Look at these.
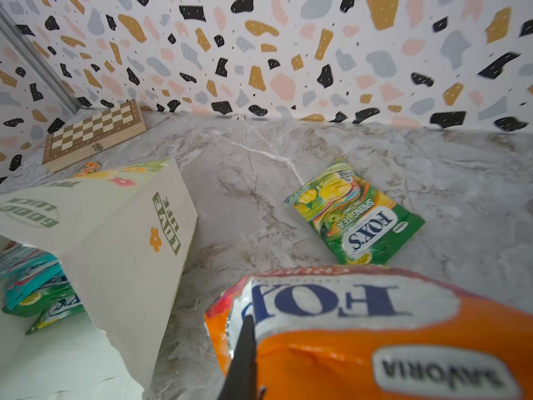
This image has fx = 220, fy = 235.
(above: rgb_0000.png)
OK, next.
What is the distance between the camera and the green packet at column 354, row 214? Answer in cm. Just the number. 33
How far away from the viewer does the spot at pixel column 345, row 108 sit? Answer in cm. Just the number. 49
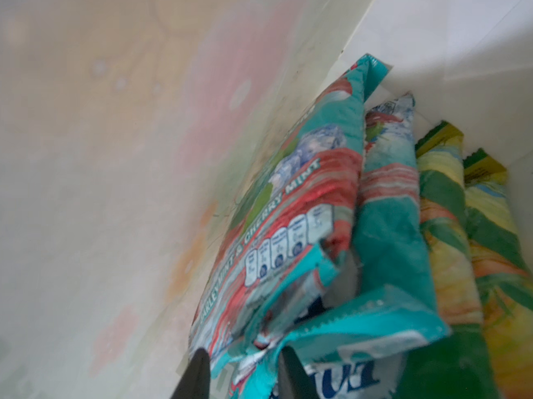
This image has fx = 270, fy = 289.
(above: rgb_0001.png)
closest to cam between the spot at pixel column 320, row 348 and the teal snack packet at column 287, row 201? spot at pixel column 320, row 348
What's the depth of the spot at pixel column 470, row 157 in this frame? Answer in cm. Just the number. 17
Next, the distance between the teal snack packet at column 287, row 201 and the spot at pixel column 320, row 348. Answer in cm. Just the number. 5
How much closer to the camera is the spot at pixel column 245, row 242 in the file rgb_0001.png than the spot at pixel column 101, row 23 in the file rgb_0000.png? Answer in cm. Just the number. 37
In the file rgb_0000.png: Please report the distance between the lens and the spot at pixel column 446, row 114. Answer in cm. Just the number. 45
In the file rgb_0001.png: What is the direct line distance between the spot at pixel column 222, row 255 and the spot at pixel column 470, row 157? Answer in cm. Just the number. 15
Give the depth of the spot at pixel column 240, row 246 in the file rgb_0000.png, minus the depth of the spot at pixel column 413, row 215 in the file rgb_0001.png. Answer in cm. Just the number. 25
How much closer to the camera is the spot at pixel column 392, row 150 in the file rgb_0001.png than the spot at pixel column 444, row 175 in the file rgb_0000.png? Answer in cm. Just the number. 26
